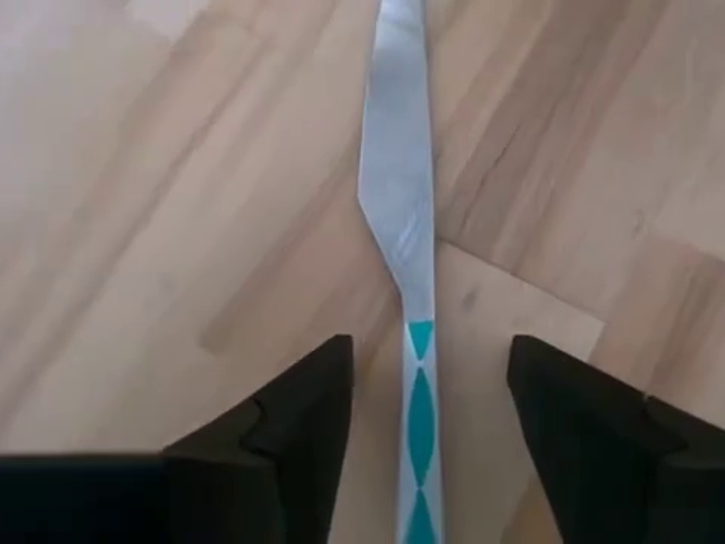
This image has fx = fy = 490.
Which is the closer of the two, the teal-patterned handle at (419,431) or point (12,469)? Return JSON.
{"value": "point (12,469)"}

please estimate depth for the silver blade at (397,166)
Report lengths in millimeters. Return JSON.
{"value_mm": 111}

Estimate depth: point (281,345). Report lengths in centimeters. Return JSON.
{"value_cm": 10.6}

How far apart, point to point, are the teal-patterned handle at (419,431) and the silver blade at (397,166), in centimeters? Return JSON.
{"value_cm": 5.7}

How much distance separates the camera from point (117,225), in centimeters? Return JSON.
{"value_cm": 11.9}

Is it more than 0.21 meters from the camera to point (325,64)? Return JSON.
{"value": false}

